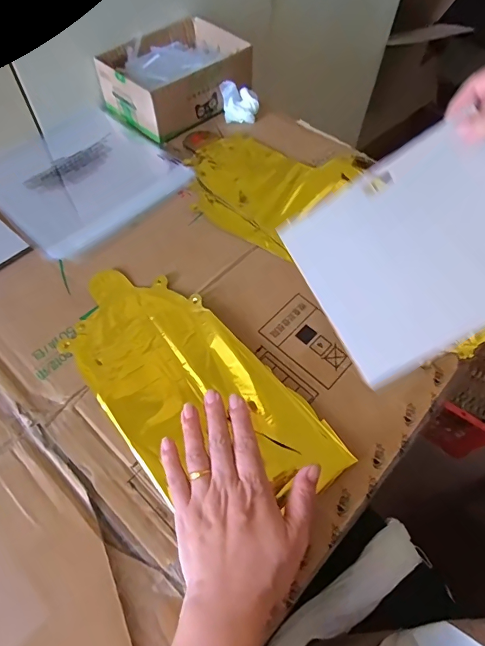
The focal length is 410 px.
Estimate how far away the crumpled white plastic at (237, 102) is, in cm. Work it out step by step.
Edges: (228, 80), (228, 123)
True size ≈ 6.1 cm
Size in the image = 123 - 80 = 43 px
Depth = focal length · true size / size in the image = 410 · 6.1 / 43 = 58.2 cm
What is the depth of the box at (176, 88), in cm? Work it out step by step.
Edges: (102, 97), (252, 62)
True size ≈ 21.8 cm
Size in the image = √((252 - 102)² + (97 - 62)²) = 154 px
Depth = focal length · true size / size in the image = 410 · 21.8 / 154 = 58.0 cm
